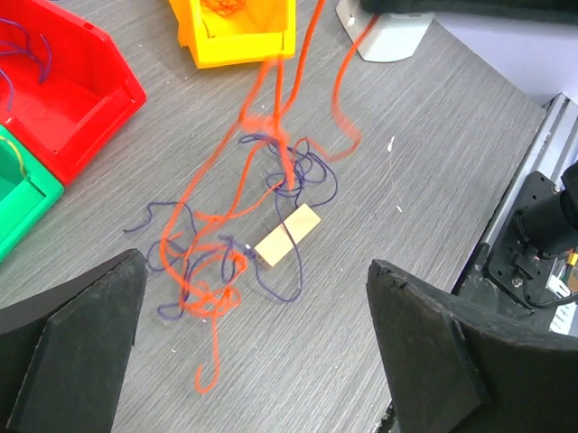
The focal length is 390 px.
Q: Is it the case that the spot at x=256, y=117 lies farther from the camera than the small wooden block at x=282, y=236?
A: Yes
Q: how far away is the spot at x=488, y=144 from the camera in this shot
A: ~55.3 centimeters
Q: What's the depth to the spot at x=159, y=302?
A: ~32.3 centimeters
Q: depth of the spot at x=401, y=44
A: ~53.8 centimeters
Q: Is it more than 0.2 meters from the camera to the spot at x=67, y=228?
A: Yes
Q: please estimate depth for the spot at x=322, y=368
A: ~34.7 centimeters
